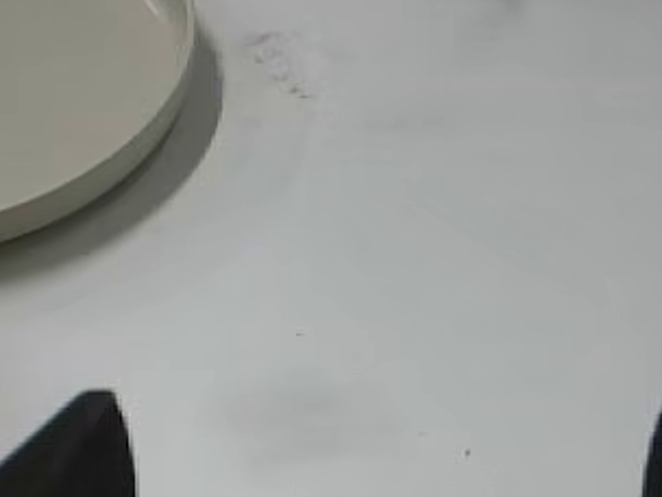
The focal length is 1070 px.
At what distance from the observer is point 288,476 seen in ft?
1.169

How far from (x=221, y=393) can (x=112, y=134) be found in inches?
5.32

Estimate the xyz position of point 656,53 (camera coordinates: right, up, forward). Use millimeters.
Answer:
(149, 89, 481)

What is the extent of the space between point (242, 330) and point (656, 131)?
0.641 ft

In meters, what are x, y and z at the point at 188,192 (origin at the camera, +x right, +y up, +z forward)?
(-0.059, 0.023, 0.446)

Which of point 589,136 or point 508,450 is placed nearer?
point 508,450

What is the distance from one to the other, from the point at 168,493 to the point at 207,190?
0.138 meters

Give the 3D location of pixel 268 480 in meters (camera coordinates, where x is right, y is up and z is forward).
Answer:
(-0.020, -0.077, 0.356)

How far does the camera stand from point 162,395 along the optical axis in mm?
382

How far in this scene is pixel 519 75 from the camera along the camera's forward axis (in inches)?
18.80

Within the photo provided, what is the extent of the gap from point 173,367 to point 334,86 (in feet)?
0.524

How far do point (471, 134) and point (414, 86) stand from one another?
0.040 meters

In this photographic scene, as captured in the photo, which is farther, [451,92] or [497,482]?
[451,92]

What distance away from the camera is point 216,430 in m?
0.371

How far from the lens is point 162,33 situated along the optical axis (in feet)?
1.613

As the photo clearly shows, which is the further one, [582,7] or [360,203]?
[582,7]

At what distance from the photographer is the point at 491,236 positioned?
41.7 cm

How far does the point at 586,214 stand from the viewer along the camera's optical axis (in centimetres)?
42.1

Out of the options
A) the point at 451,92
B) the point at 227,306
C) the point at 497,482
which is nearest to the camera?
the point at 497,482

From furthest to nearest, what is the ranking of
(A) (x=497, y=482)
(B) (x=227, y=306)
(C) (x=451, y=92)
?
(C) (x=451, y=92)
(B) (x=227, y=306)
(A) (x=497, y=482)

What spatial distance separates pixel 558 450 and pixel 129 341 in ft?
0.525

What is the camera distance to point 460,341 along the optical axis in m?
0.386

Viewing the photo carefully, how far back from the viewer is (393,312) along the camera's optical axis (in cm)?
39.7
